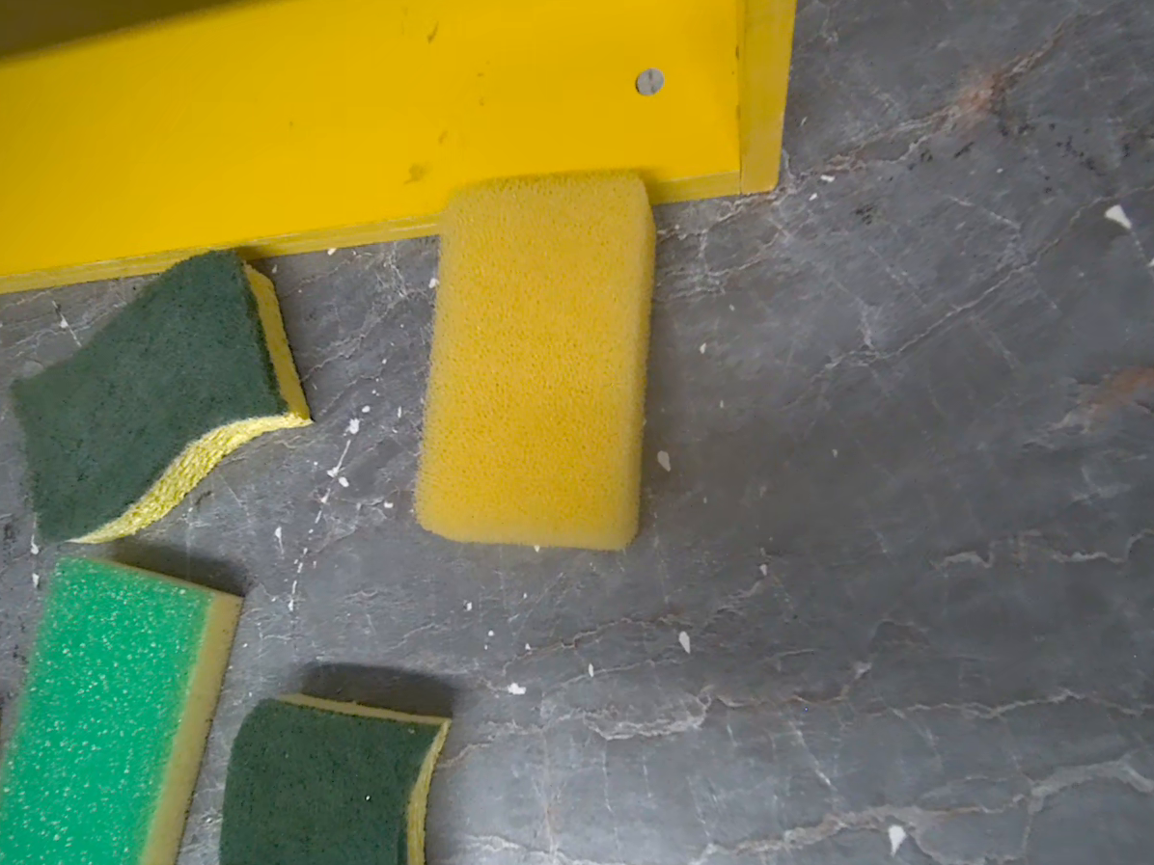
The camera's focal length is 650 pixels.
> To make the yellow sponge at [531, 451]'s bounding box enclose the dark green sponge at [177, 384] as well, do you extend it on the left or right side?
left
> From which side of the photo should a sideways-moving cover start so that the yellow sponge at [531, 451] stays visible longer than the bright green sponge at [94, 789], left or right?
left
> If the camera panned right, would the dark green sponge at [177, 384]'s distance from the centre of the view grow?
yes
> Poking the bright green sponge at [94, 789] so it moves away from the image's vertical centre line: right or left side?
right
